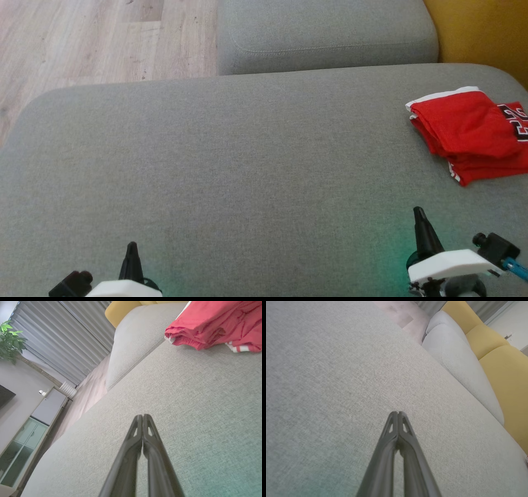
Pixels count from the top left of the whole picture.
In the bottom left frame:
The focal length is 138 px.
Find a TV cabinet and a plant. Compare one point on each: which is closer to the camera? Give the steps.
TV cabinet: pixel (20, 441), depth ≈ 182.7 cm
Plant: pixel (1, 344), depth ≈ 244.2 cm
Depths: 182.7 < 244.2
Closer: TV cabinet
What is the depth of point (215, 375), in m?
0.178
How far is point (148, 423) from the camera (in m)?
0.094
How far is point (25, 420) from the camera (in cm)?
202.3
